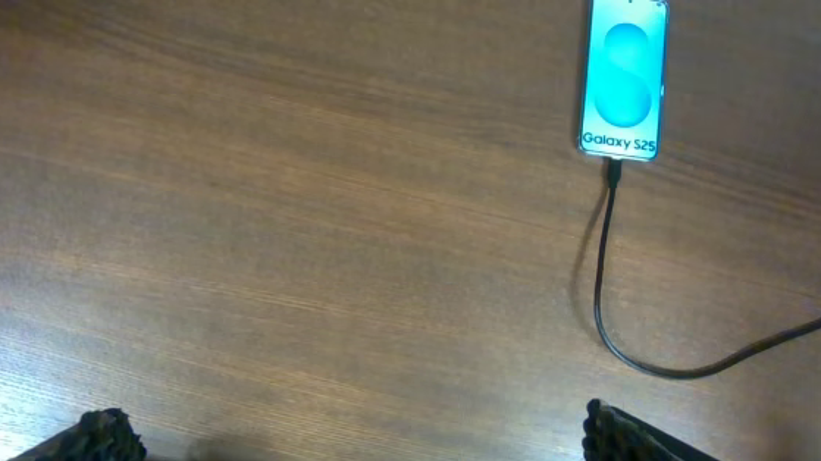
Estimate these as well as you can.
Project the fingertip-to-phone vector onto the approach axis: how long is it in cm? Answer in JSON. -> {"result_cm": 36.4}
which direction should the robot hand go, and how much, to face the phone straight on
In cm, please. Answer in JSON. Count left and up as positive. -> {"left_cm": -22.4, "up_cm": 2.5}
